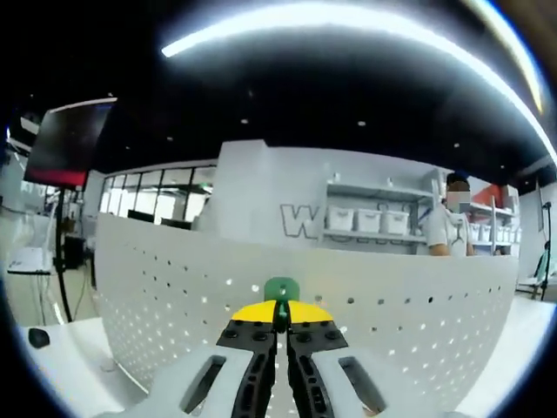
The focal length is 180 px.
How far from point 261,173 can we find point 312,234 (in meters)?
1.163

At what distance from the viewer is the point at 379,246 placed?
219.6 centimetres

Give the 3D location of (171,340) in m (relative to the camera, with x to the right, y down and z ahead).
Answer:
(-0.135, 0.152, 0.155)

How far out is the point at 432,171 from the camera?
76.40 inches

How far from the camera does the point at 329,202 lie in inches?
96.43

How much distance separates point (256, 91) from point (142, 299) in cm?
232.0

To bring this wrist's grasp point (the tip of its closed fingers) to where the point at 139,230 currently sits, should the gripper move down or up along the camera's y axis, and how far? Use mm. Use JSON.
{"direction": "up", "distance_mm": 37}

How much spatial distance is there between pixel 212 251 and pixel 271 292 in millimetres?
68

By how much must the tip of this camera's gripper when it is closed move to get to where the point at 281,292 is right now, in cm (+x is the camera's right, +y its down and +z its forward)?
(-1.1, -0.2, -0.7)

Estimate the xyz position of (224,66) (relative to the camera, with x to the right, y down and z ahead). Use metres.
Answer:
(-0.623, -1.639, 1.459)

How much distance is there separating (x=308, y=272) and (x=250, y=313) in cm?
6.3

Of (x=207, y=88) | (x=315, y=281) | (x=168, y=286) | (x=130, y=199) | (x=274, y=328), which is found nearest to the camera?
(x=274, y=328)

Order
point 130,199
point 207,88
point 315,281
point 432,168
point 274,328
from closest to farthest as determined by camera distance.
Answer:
point 274,328
point 315,281
point 207,88
point 432,168
point 130,199

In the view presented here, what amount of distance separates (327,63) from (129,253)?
80.85 inches

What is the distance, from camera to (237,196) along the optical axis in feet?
8.647

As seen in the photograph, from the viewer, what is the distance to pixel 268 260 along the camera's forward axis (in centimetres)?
14.4

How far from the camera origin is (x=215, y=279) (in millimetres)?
151

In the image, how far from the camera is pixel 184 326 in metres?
0.153

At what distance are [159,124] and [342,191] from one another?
10.259ft

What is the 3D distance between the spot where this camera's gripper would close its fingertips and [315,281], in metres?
0.016

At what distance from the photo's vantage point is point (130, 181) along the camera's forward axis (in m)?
3.806

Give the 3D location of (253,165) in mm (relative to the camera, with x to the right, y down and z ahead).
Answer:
(-424, -755, 2695)

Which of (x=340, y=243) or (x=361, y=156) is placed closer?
(x=340, y=243)

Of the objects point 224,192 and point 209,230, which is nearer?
point 209,230

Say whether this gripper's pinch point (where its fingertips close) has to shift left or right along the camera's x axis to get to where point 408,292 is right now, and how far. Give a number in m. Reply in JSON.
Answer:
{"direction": "right", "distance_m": 0.092}

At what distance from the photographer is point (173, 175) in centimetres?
373.6

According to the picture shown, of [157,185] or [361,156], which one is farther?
[157,185]
